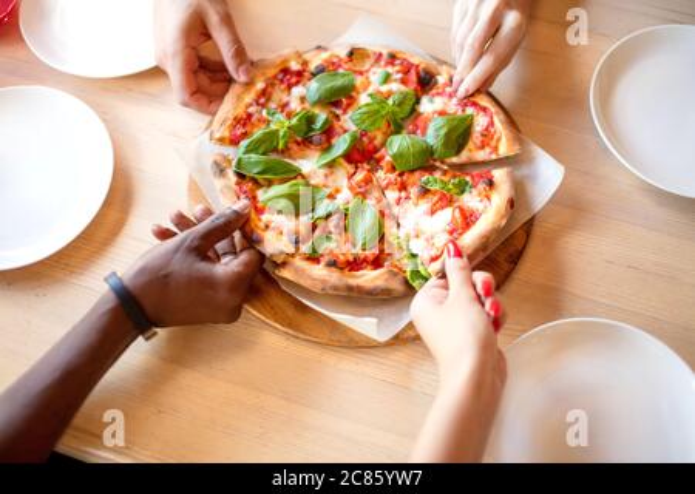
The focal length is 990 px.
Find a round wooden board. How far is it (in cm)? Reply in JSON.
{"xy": [334, 331], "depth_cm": 91.5}
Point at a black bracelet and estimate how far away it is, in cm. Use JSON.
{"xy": [130, 306], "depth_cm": 88.7}
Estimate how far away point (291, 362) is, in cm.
91.1
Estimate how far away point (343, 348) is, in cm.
91.3
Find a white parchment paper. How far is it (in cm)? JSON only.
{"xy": [394, 309], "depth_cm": 92.0}
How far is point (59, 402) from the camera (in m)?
0.85
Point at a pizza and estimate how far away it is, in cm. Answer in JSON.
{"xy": [362, 167], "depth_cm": 99.8}
